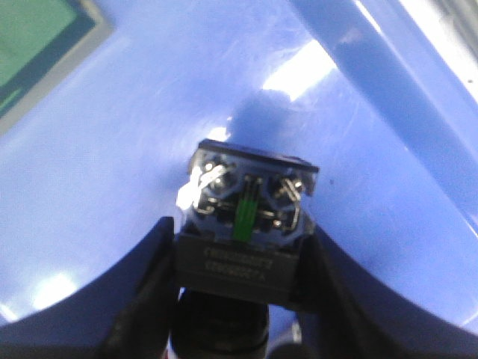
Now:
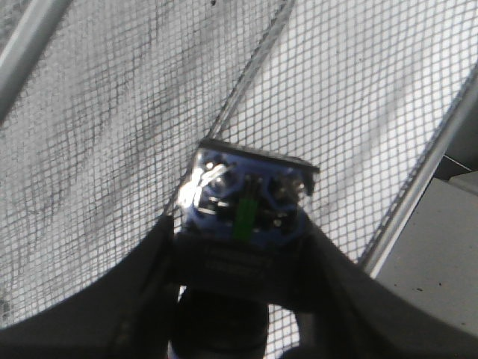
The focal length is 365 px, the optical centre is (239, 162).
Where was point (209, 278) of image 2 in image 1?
moved
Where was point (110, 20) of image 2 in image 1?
out of view
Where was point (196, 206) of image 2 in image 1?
moved
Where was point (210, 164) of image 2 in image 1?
moved
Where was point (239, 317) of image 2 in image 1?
moved
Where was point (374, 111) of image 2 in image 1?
out of view
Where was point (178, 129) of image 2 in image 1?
out of view
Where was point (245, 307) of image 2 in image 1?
moved
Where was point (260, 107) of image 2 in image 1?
out of view
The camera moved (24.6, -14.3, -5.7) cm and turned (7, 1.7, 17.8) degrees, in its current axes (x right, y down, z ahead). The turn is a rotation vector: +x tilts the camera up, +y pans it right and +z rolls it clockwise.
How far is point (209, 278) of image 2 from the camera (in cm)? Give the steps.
In image 1: it moved, so can't triangulate
Estimated depth ~ 10.9 cm
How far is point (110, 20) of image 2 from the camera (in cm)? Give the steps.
In image 1: out of view, so can't triangulate
Estimated depth ~ 22.7 cm
